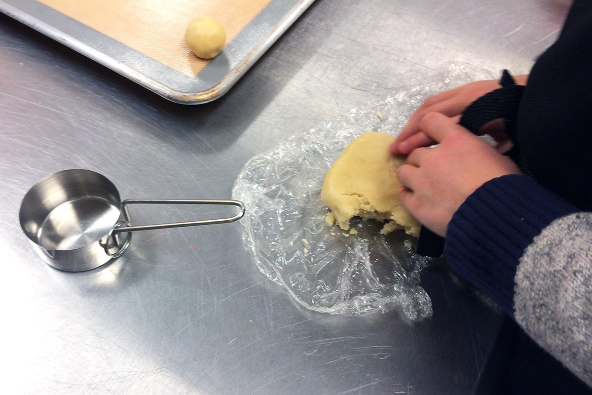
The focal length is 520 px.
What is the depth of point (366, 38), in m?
0.483
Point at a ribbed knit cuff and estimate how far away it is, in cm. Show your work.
Position in the image: (499, 232)
Edges: (467, 281), (533, 180)
Apparent size = √((533 - 467)² + (281 - 180)²) = 121 px
True size ≈ 6.4 cm
Depth = focal length · true size / apparent size = 520 · 6.4 / 121 = 27.5 cm
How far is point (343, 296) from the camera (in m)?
0.359
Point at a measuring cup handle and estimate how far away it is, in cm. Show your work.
Position in the image: (177, 202)
Edges: (113, 229), (243, 208)
Apparent size = √((243 - 113)² + (229 - 208)²) = 132 px
True size ≈ 8.7 cm
Depth = focal length · true size / apparent size = 520 · 8.7 / 132 = 34.3 cm
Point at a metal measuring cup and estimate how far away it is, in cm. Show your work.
Position in the image: (88, 218)
Edges: (20, 220), (242, 213)
Apparent size = √((242 - 20)² + (220 - 213)²) = 222 px
True size ≈ 15.3 cm
Depth = focal length · true size / apparent size = 520 · 15.3 / 222 = 35.8 cm
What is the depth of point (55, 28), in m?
0.422
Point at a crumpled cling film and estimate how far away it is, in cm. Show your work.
Position in the image: (322, 245)
Edges: (308, 307), (367, 108)
Apparent size = √((367 - 308)² + (307 - 108)²) = 208 px
True size ≈ 15.0 cm
Depth = focal length · true size / apparent size = 520 · 15.0 / 208 = 37.5 cm
